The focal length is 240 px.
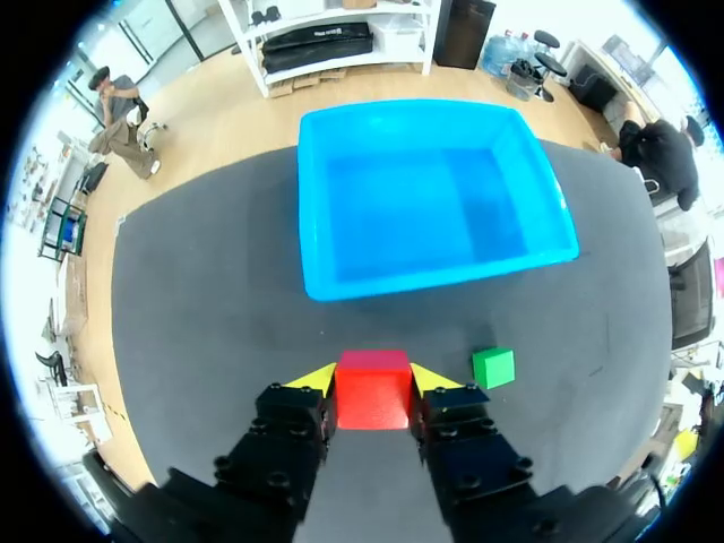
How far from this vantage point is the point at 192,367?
0.199 metres

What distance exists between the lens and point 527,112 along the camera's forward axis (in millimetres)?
1113

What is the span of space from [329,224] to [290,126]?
1261mm

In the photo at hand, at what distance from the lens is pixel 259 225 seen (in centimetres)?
23.5

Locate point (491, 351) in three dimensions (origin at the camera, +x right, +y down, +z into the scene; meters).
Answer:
(0.113, 0.071, 0.199)

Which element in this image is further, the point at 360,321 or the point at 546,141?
the point at 546,141

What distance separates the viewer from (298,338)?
0.688 feet

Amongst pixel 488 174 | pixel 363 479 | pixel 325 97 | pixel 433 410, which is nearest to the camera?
pixel 433 410

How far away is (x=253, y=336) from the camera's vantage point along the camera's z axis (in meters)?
0.208

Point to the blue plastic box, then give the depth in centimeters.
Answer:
(431, 273), 14.7 centimeters

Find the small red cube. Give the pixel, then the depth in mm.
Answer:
(375,389), 91 mm

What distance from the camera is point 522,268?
148 millimetres

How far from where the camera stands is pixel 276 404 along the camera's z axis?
0.071 metres

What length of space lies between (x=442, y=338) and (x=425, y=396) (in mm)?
138

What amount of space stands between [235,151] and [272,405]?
1487mm

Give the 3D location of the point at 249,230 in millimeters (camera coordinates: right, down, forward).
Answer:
(-136, -51, 234)

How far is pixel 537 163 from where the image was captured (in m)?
0.169

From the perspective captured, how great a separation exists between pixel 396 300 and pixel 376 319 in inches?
1.01

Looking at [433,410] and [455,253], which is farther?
[455,253]
